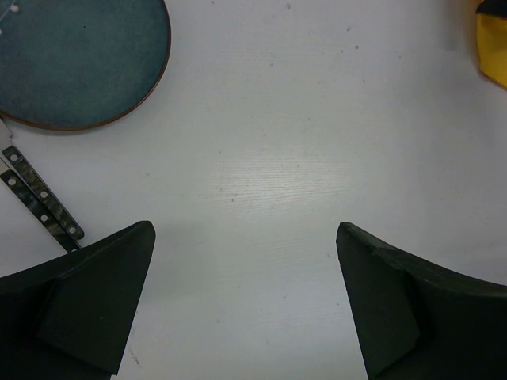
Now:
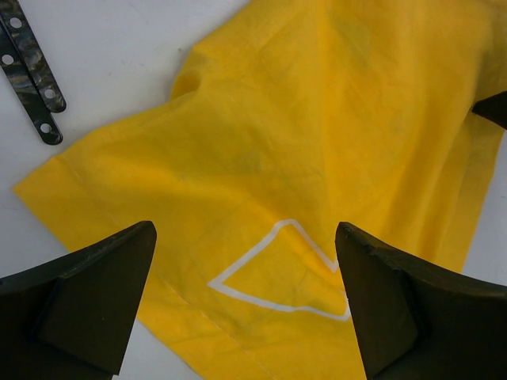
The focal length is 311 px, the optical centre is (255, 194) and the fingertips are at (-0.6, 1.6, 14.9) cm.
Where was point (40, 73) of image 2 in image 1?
[64, 219]
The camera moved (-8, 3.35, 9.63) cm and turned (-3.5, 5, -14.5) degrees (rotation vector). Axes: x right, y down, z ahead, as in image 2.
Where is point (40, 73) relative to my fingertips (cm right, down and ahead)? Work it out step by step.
Same point in image 1: (64, 219)
Lens distortion: small
With the camera's turn undone = (64, 219) rotated by (3.5, -5, 14.5) degrees = (27, 146)
Disparity in y = 146 - 73 = 73 px
Pixels from centre = 146 - 194 = -48 px
Depth = (focal length × move down - pixels from centre × move ahead) / disparity = (311 × 3.35 - (-48) × 9.63) / 73 = (1041.85 - (-462.24)) / 73 = 1504.09 / 73 = 20.6 cm
Right of the camera ≈ -14.6 cm
Down from the camera ≈ -8.1 cm
From the fingertips = (right, down, depth) - fingertips = (-14.6, -8.1, 20.6) - (-0.6, 1.6, 14.9) = (-14.0, -9.7, 5.7) cm
Is that point where the fingertips would close? no
